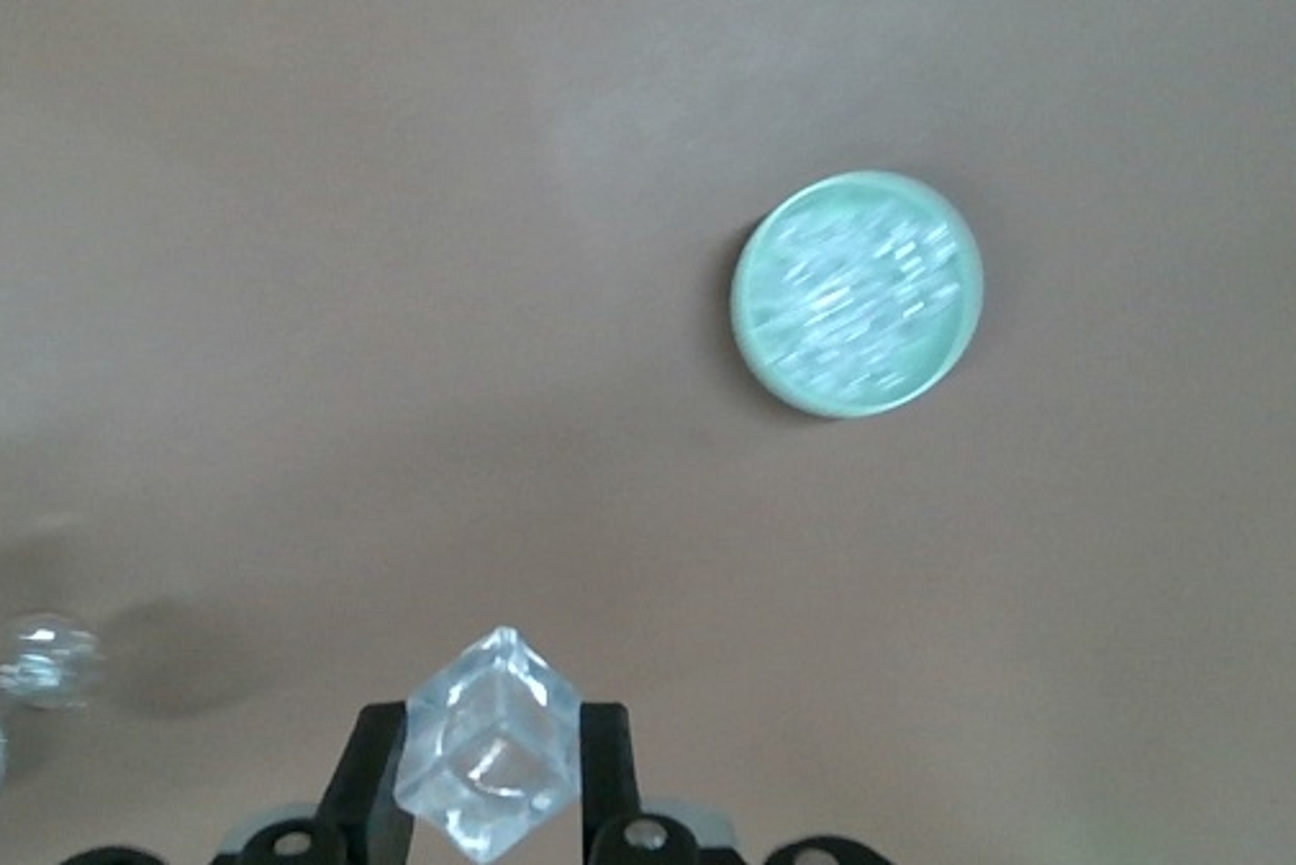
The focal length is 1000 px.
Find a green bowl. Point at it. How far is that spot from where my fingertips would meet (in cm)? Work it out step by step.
Where the fingertips would meet: at (492, 758), depth ≈ 16.4 cm
Green bowl: at (855, 296), depth ≈ 57.5 cm
Ahead = object depth − fingertip depth = 57.5 − 16.4 = 41.1 cm
Right of the fingertips ≈ 18.4 cm
Down from the fingertips ≈ -11.8 cm
Total distance = √(ahead² + right² + down²) = √(41.1² + 18.4² + (-11.8)²) = 46.6 cm
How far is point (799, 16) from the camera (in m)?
0.586
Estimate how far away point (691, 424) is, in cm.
62.3
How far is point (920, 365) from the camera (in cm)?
57.3
